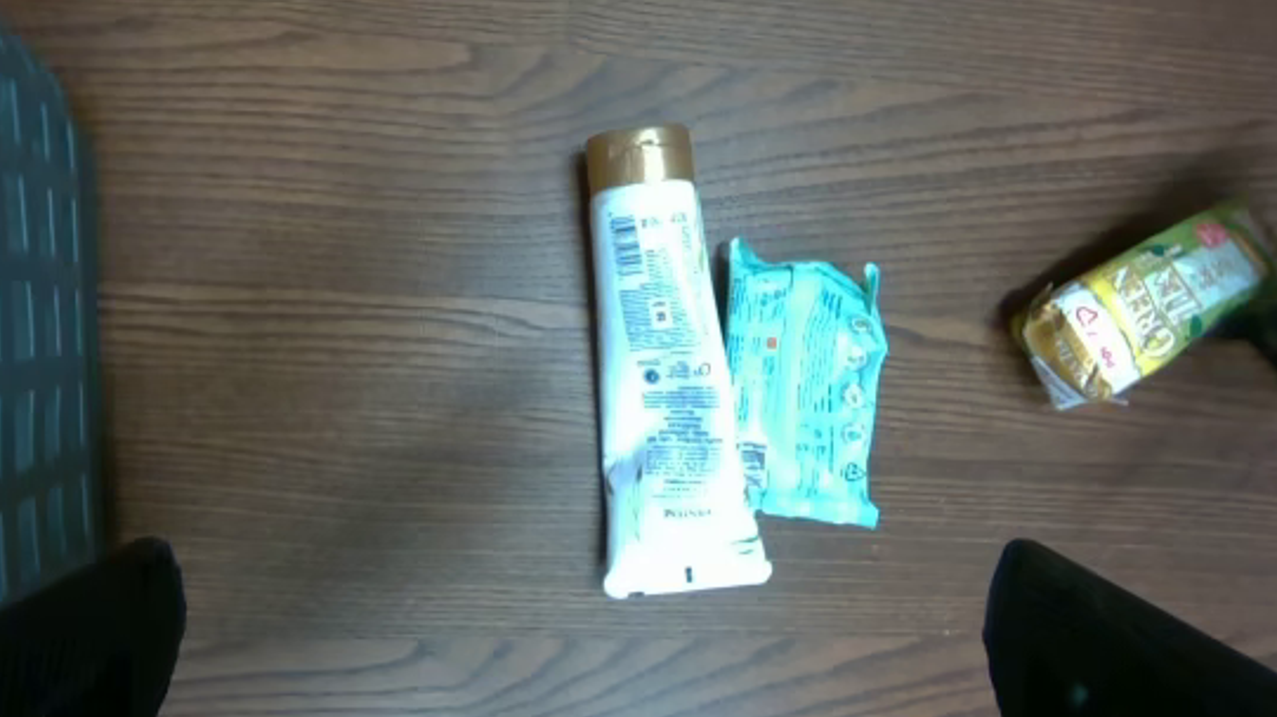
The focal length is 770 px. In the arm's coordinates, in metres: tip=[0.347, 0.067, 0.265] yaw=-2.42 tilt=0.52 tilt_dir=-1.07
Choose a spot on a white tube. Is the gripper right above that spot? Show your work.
White tube: at (680, 529)
Going straight down, the gripper lands at: (493, 409)
Gap right in the image ≈ 0.083 m
Gap up in the image ≈ -0.050 m
Image right, in the arm's axes = (cos(yaw), sin(yaw)) = (cos(-2.42), sin(-2.42)) = (-0.751, -0.661)
Image up, in the arm's axes = (-sin(yaw), cos(yaw)) = (0.661, -0.751)
Move = gap right × image right + gap up × image up = 0.083 × (-0.751, -0.661) + (-0.050) × (0.661, -0.751) = (-0.095, -0.017) m
Target = tip + move = (0.347, 0.067) + (-0.095, -0.017) = (0.252, 0.050) m
Length of the move = √((-0.095)² + (-0.017)²) = 0.097 m
Lined up (within 0.02 m)? 0.097 ≥ 0.02, so no
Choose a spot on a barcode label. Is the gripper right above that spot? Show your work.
Barcode label: at (624, 227)
Going straight down, the gripper lands at: (493, 409)
Gap right in the image ≈ 0.053 m
Gap up in the image ≈ 0.083 m
Image right, in the arm's axes = (cos(yaw), sin(yaw)) = (cos(-2.42), sin(-2.42)) = (-0.751, -0.661)
Image up, in the arm's axes = (-sin(yaw), cos(yaw)) = (0.661, -0.751)
Move = gap right × image right + gap up × image up = 0.053 × (-0.751, -0.661) + 0.083 × (0.661, -0.751) = (0.015, -0.097) m
Target = tip + move = (0.347, 0.067) + (0.015, -0.097) = (0.362, -0.030) m
Length of the move = √(0.015² + (-0.097)²) = 0.098 m
Lined up (within 0.02 m)? 0.098 ≥ 0.02, so no
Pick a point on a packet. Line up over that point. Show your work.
Packet: at (808, 347)
Going straight down, the gripper lands at: (493, 409)
Gap right in the image ≈ 0.144 m
Gap up in the image ≈ 0.032 m
Image right, in the arm's axes = (cos(yaw), sin(yaw)) = (cos(-2.42), sin(-2.42)) = (-0.751, -0.661)
Image up, in the arm's axes = (-sin(yaw), cos(yaw)) = (0.661, -0.751)
Move = gap right × image right + gap up × image up = 0.144 × (-0.751, -0.661) + 0.032 × (0.661, -0.751) = (-0.087, -0.119) m
Target = tip + move = (0.347, 0.067) + (-0.087, -0.119) = (0.260, -0.052) m
Length of the move = √((-0.087)² + (-0.119)²) = 0.147 m
Lined up before moving (within 0.02 m)? 0.147 ≥ 0.02, so no
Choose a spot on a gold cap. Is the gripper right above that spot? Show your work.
Gold cap: at (645, 154)
Going straight down, the gripper lands at: (493, 409)
Gap right in the image ≈ 0.061 m
Gap up in the image ≈ 0.114 m
Image right, in the arm's axes = (cos(yaw), sin(yaw)) = (cos(-2.42), sin(-2.42)) = (-0.751, -0.661)
Image up, in the arm's axes = (-sin(yaw), cos(yaw)) = (0.661, -0.751)
Move = gap right × image right + gap up × image up = 0.061 × (-0.751, -0.661) + 0.114 × (0.661, -0.751) = (0.030, -0.126) m
Target = tip + move = (0.347, 0.067) + (0.030, -0.126) = (0.377, -0.059) m
Length of the move = √(0.030² + (-0.126)²) = 0.130 m
Lined up (within 0.02 m)? 0.130 ≥ 0.02, so no
